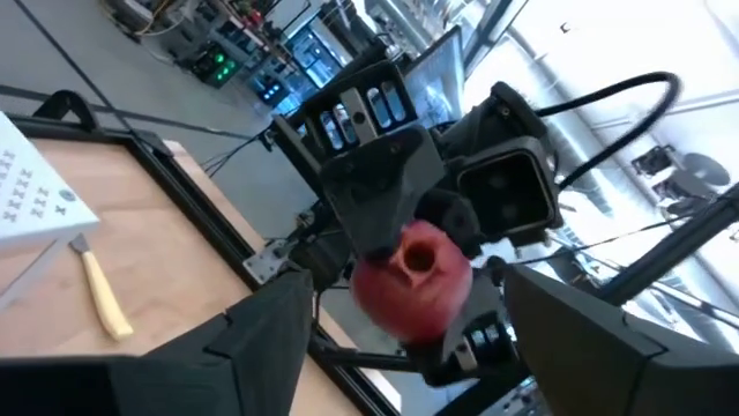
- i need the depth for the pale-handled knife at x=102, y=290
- 15.1 inches.
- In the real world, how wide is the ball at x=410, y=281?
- 1.6 inches.
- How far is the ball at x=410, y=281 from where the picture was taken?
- 5.0 inches.
